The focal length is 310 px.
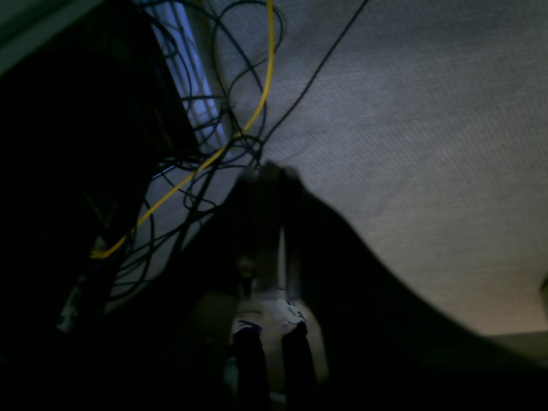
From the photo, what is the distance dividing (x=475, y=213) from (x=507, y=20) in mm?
400

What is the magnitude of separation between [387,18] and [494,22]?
0.531 feet

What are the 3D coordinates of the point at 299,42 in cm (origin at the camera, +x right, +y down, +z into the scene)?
(3.8, -24.4, 46.7)

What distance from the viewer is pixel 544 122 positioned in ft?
1.826

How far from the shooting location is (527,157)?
0.605 meters

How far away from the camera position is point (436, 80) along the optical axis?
1.652ft

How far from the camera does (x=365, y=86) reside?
507mm

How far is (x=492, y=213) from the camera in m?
0.700

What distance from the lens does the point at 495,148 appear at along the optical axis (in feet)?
1.932

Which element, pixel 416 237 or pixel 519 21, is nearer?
pixel 519 21

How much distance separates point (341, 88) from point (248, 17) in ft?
0.581

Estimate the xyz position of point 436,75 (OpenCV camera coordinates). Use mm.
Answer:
(261, -209, 498)

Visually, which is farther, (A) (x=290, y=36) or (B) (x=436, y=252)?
(B) (x=436, y=252)

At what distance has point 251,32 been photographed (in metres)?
0.458

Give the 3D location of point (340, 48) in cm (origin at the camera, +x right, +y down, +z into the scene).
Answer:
(10.0, -23.5, 46.8)

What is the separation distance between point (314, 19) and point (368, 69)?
0.113 m

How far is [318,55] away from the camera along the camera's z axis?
48.0 centimetres

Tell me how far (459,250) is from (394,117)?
1.446 ft

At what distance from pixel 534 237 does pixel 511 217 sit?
114 millimetres

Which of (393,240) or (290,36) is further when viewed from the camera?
(393,240)

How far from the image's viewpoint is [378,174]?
620mm
